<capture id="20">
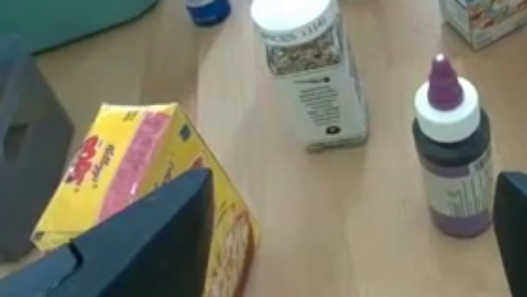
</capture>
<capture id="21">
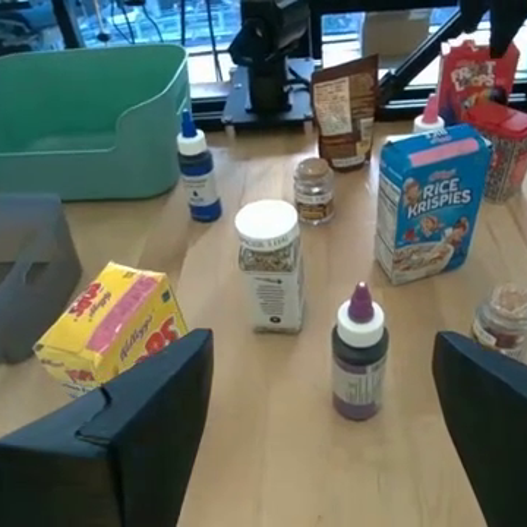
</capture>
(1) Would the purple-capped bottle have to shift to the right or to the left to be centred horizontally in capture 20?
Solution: left
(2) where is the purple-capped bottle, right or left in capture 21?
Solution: right
